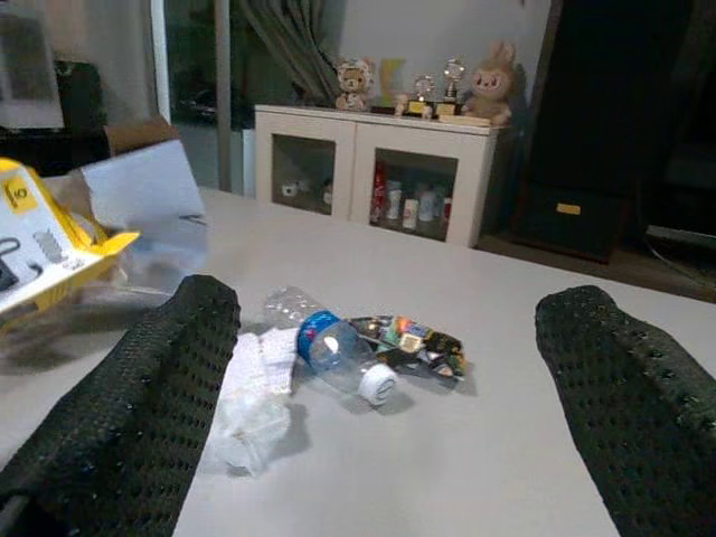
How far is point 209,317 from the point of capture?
0.081 metres

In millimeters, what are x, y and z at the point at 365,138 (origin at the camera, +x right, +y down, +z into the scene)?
(20, -333, 1197)

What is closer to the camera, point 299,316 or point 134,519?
point 134,519

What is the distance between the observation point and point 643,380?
2.65 inches

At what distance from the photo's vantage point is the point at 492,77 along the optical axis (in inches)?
49.09

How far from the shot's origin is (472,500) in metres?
0.275

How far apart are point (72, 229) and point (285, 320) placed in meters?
0.178

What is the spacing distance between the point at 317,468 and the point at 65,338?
0.855 ft

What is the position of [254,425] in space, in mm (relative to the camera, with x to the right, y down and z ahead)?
(-66, 103, 288)

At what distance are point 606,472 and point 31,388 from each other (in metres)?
0.385

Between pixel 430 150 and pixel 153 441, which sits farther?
pixel 430 150

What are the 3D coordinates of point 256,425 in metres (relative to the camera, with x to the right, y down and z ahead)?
(-0.064, 0.103, 0.288)

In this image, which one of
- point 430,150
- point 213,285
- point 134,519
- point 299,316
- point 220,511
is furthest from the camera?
point 430,150

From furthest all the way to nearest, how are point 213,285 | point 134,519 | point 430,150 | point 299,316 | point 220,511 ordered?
point 430,150
point 299,316
point 220,511
point 213,285
point 134,519

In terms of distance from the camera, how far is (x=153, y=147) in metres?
0.341

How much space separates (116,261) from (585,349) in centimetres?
35.3

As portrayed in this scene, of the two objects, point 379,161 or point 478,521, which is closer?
point 478,521

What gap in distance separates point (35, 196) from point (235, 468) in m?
0.241

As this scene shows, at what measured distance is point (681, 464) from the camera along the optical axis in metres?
0.060

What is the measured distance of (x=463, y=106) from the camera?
1338 mm

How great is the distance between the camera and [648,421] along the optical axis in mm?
66

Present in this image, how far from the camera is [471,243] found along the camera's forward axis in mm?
1147

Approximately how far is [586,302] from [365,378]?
26.8 cm
